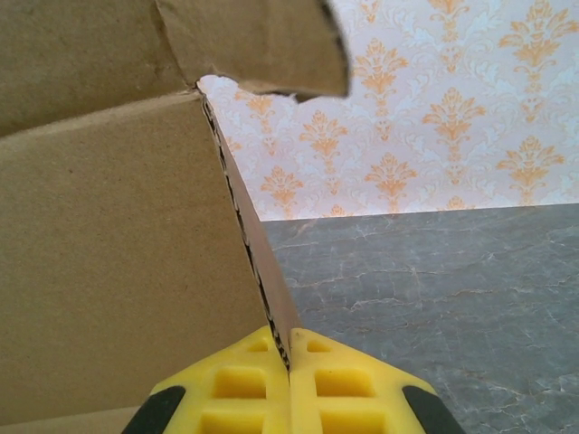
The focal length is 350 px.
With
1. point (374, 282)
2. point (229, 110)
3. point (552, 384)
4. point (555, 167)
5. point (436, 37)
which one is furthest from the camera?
point (229, 110)

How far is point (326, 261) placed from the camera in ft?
1.182

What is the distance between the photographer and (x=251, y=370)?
7.1cm

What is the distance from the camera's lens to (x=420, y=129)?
388mm

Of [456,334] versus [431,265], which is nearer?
[456,334]

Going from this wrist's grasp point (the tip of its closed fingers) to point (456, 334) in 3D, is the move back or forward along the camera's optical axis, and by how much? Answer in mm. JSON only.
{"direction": "forward", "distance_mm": 153}

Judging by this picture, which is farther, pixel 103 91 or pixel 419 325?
pixel 419 325

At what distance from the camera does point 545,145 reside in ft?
1.179

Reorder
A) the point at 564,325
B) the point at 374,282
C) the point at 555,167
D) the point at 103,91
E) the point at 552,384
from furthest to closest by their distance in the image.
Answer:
the point at 555,167 → the point at 374,282 → the point at 564,325 → the point at 552,384 → the point at 103,91

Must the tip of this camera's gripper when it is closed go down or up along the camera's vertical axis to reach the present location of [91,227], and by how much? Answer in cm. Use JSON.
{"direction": "up", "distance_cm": 3.1}

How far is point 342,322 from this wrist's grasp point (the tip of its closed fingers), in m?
0.200

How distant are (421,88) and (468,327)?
244mm

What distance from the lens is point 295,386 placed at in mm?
64

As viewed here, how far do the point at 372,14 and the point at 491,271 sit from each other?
0.879 ft

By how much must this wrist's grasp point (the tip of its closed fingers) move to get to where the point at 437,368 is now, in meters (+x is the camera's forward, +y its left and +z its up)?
(0.134, -0.093, -0.065)

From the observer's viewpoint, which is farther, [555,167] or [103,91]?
[555,167]

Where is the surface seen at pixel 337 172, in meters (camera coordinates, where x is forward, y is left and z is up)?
(0.441, -0.056, 0.052)

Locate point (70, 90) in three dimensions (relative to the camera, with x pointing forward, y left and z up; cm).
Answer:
(8.0, 5.1, 2.8)

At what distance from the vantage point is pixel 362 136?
0.411 metres

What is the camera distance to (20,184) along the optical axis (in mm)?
95

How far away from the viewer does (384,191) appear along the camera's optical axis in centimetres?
43.5

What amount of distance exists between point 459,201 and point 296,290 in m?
0.225

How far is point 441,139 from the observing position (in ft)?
1.269

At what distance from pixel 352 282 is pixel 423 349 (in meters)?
0.094

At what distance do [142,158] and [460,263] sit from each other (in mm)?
295

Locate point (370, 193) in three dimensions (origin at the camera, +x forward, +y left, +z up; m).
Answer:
(0.441, -0.096, 0.026)

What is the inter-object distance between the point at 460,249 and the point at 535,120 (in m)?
0.155
